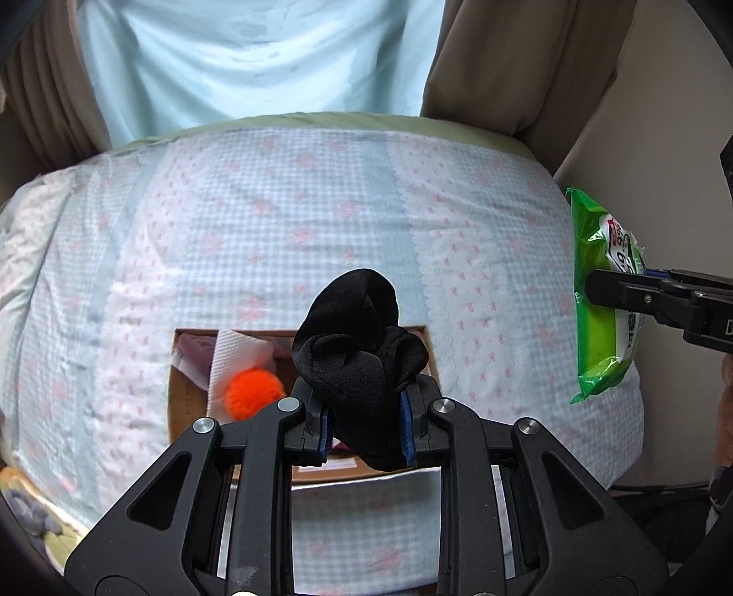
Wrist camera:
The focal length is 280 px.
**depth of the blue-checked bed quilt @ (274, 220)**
The depth is 0.503 meters.

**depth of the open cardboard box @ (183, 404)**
The depth is 0.271 meters.

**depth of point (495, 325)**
The depth is 0.460 meters.

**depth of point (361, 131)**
The depth is 0.654 meters.

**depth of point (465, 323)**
The depth is 0.457 meters.

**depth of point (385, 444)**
The depth is 0.088 meters.

